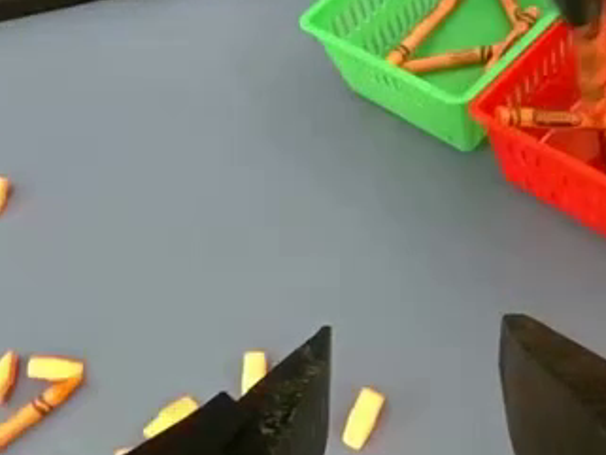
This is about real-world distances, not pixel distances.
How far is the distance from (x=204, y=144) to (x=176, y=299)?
0.338 ft

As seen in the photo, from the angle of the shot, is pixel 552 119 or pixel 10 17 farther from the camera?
pixel 10 17

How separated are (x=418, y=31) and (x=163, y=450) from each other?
13.56 inches

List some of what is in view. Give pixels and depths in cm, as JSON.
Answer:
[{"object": "crayon", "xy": [595, 55], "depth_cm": 17.0}]

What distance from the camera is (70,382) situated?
30.2 cm

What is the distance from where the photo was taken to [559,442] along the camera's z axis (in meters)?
0.078

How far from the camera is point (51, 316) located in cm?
33.3

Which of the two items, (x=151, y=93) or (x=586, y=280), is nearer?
(x=586, y=280)

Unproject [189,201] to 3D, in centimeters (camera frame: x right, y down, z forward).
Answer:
(-6.3, -1.5, 35.1)

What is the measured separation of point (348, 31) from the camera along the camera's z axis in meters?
0.346

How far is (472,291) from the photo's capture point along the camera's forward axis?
27.7 cm

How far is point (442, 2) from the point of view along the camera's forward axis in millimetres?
370

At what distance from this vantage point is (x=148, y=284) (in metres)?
0.328

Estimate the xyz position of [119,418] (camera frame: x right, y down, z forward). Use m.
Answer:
(-0.085, 0.089, 0.289)

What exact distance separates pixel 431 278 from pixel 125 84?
0.257m

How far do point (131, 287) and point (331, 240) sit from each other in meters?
0.109

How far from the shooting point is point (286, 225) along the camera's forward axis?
1.066ft

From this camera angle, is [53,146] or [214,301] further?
[53,146]
